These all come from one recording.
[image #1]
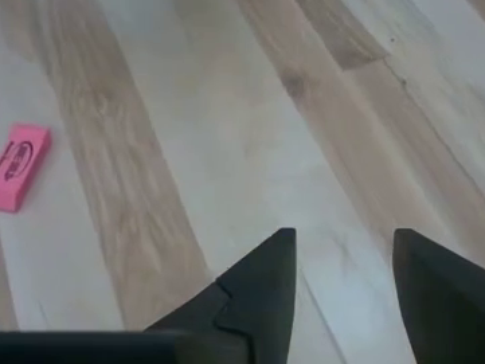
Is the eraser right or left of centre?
left

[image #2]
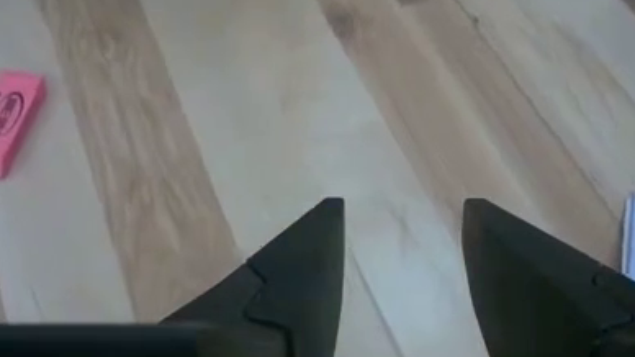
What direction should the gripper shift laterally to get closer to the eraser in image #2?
left

